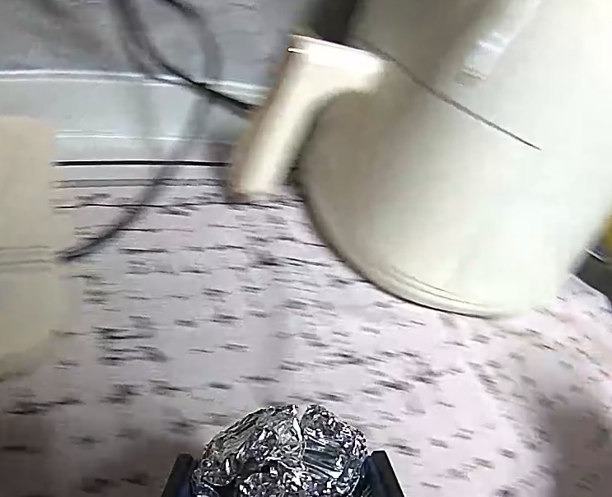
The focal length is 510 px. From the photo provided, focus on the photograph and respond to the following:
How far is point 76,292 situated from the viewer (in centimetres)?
24.5

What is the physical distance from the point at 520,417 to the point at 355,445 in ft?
0.697

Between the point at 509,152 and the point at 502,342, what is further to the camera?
the point at 502,342

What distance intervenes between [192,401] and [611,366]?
343 mm

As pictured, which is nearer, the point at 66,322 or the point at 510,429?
the point at 66,322

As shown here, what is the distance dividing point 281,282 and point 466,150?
0.435 feet

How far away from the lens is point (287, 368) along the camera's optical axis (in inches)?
9.91

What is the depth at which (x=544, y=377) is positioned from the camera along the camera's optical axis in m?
0.323

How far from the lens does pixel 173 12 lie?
0.356 m

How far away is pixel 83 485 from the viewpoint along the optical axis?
6.54 inches

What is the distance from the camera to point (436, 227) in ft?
0.952

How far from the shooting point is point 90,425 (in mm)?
189

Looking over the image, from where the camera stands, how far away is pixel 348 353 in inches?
10.86

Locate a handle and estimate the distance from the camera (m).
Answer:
(289, 117), 0.303 m

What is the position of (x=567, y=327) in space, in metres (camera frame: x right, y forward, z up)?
(0.220, 0.381, -0.057)

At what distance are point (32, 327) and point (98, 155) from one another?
20.6 centimetres

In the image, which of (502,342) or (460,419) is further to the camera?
(502,342)

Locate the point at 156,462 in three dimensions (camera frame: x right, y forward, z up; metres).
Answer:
(-0.061, 0.186, -0.085)
